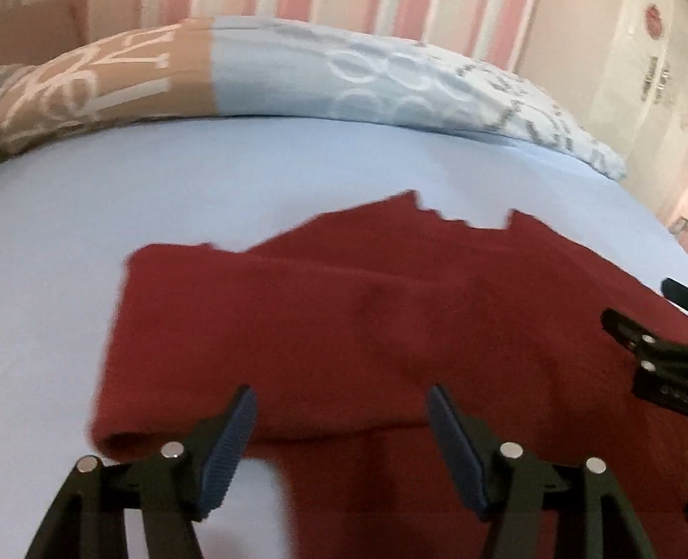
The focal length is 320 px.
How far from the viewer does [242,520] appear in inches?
4.18

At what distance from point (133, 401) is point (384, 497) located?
12.4 cm

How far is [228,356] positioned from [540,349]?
0.683 ft

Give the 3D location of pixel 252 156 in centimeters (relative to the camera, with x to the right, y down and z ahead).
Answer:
(-11.0, -15.1, 35.4)

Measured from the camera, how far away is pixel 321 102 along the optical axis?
461mm

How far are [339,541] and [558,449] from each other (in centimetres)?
14.5

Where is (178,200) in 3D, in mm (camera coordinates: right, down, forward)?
(-161, -80, 272)

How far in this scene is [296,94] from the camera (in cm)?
44.6

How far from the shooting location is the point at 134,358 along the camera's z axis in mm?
130

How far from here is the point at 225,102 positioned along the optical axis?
432mm

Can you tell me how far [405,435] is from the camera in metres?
0.143

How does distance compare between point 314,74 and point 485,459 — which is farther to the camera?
point 314,74

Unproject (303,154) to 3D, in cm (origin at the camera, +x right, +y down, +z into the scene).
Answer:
(-5.0, -15.6, 37.0)

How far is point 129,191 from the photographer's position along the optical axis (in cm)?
27.7

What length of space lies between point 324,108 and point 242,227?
0.327m

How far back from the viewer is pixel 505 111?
1.732ft

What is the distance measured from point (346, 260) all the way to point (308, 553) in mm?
186

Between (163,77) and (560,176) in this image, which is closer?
(163,77)

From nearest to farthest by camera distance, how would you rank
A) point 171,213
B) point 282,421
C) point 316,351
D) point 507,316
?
point 282,421
point 316,351
point 507,316
point 171,213

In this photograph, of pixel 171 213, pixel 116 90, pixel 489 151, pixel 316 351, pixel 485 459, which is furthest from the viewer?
pixel 489 151

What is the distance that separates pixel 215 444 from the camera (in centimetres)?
7.4

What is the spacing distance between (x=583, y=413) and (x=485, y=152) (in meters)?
0.486

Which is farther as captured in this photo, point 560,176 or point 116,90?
point 560,176
